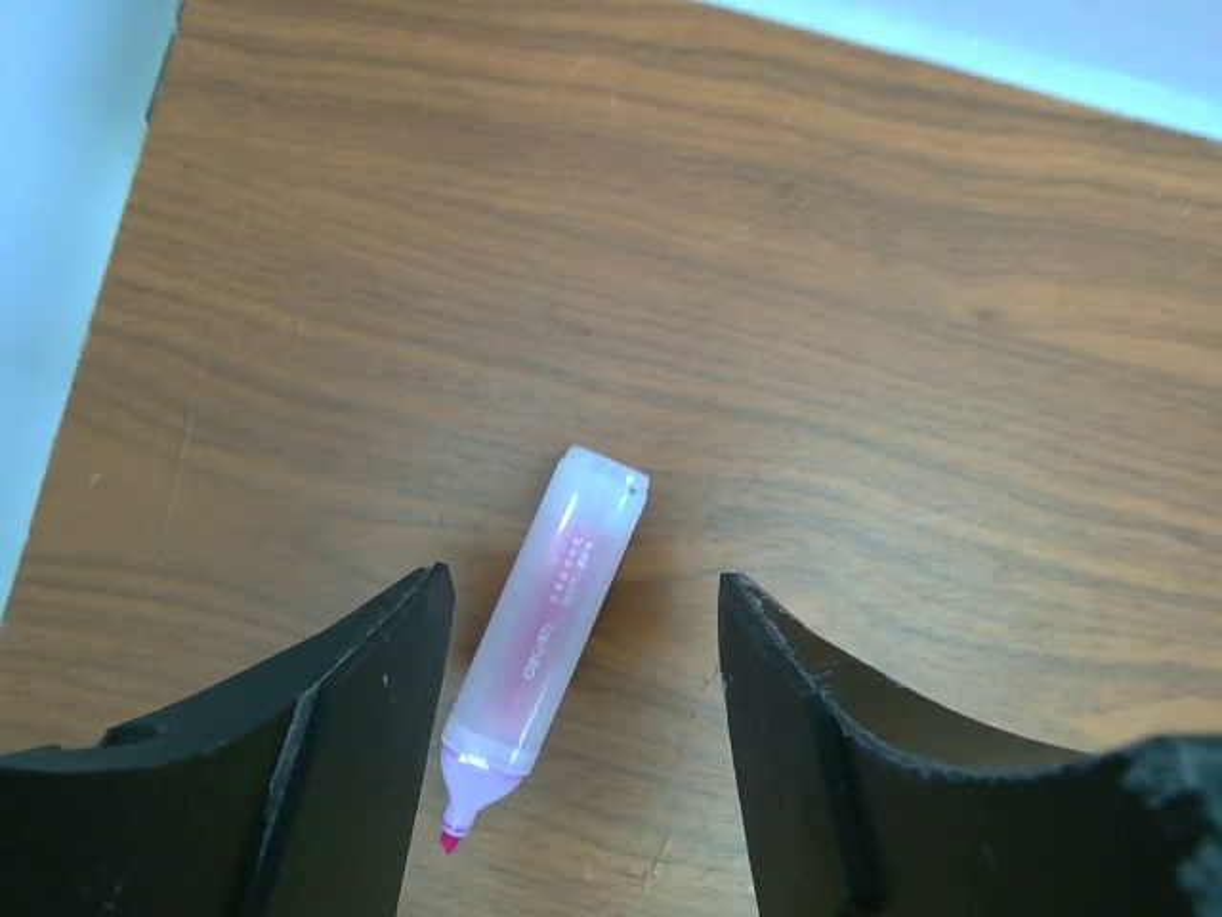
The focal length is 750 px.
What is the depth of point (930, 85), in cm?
19.0
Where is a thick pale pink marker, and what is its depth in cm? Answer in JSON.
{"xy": [548, 621], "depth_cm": 17.1}
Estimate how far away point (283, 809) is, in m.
0.074
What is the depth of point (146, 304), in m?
0.185
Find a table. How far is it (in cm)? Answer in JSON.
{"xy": [858, 289], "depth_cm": 18.8}
